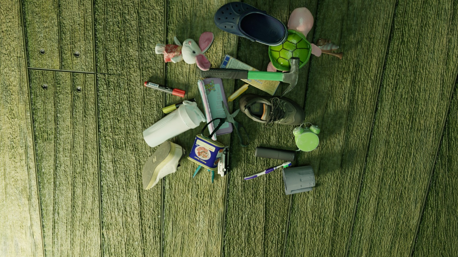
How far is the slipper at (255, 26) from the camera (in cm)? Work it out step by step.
Edges: (216, 10), (287, 36)
Real size across the line of sight ≈ 23.7 cm
Size in pixels = √((287 − 216)² + (36 − 10)²) = 76 px
Focal length ≈ 330 px
Distance from the camera = focal length × real size ÷ size in pixels = 330 × 23.7 ÷ 76 = 102.9 cm
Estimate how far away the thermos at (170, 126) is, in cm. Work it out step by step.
Edges: (145, 141), (199, 109)
Real size across the line of sight ≈ 22.5 cm
Size in pixels = √((199 − 145)² + (141 − 109)²) = 63 px
Distance from the camera = focal length × real size ÷ size in pixels = 330 × 22.5 ÷ 63 = 117.9 cm
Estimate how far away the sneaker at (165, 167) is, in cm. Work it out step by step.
Edges: (181, 146), (143, 188)
Real size across the line of sight ≈ 21.1 cm
Size in pixels = √((181 − 143)² + (188 − 146)²) = 57 px
Distance from the camera = focal length × real size ÷ size in pixels = 330 × 21.1 ÷ 57 = 122.2 cm
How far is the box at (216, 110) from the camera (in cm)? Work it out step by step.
Edges: (208, 78), (222, 134)
Real size across the line of sight ≈ 20.3 cm
Size in pixels = √((222 − 208)² + (134 − 78)²) = 58 px
Distance from the camera = focal length × real size ÷ size in pixels = 330 × 20.3 ÷ 58 = 115.5 cm
